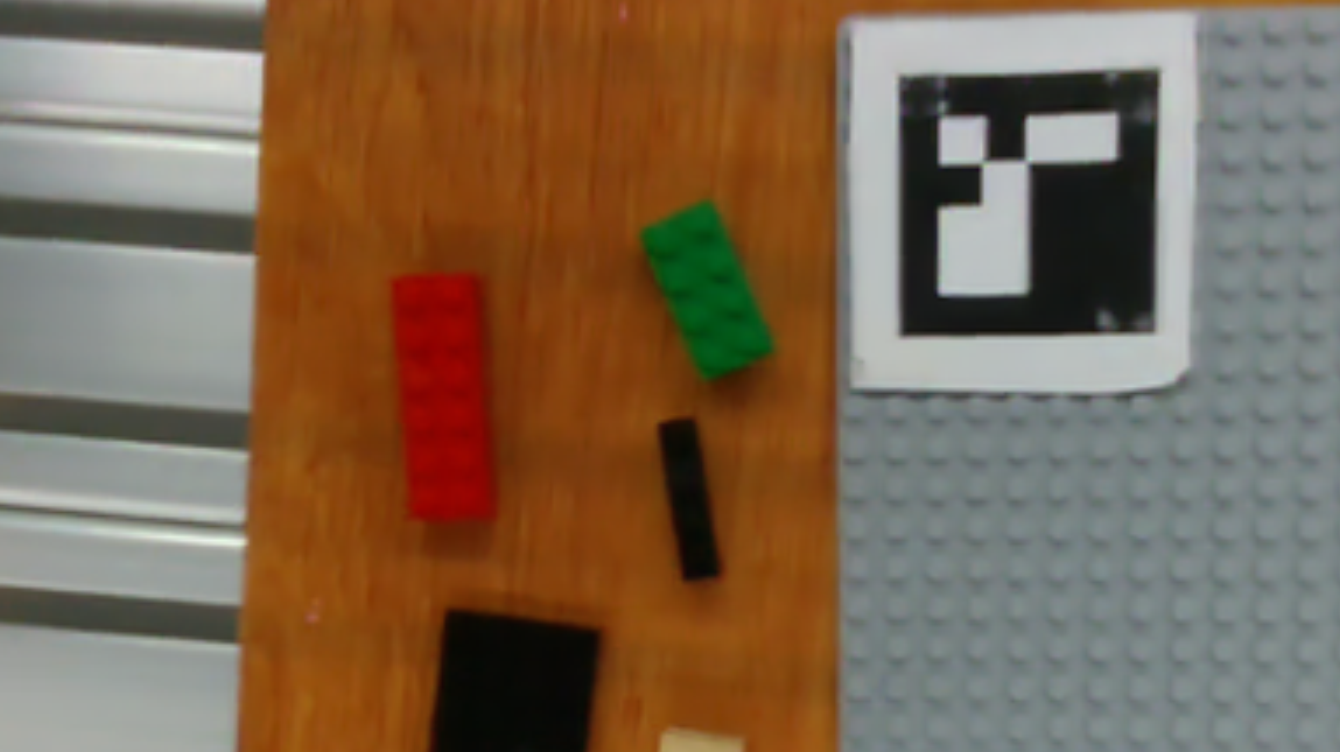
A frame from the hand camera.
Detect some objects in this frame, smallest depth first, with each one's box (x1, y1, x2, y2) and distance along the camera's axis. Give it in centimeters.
1. green lego brick: [644, 199, 773, 378]; 30.4 cm
2. red lego brick: [392, 273, 497, 521]; 30.7 cm
3. black white fiducial marker: [843, 14, 1197, 395]; 30.8 cm
4. narrow black lego brick: [658, 416, 721, 581]; 31.0 cm

